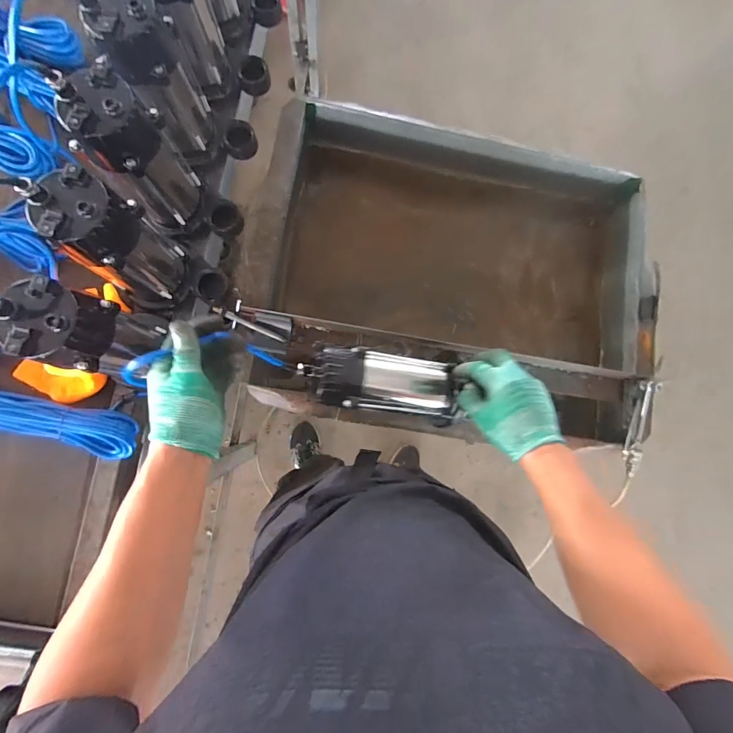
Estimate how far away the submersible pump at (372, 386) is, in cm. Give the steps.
Edges: (298, 369), (457, 398)
True span ≈ 23.7 cm
Span in pixels = √((457 − 298)² + (398 − 369)²) = 162 px
Focal length ≈ 380 px
Depth = focal length × true span / span in pixels = 380 × 23.7 / 162 = 55.6 cm
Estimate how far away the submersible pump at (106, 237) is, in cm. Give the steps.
Edges: (40, 178), (211, 306)
True span ≈ 29.3 cm
Span in pixels = √((211 − 40)² + (306 − 178)²) = 214 px
Depth = focal length × true span / span in pixels = 380 × 29.3 / 214 = 52.0 cm
